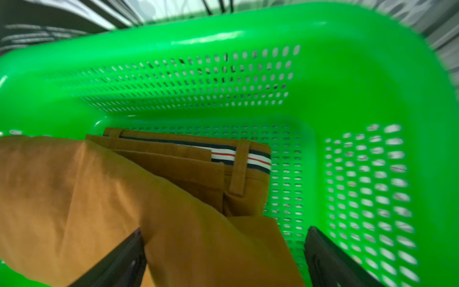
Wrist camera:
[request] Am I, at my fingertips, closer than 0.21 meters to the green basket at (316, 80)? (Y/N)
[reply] Y
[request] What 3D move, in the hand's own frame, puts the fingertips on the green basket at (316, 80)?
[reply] right 0.077 meters, up 0.071 meters and forward 0.086 meters
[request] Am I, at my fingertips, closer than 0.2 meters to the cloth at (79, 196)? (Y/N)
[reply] Y
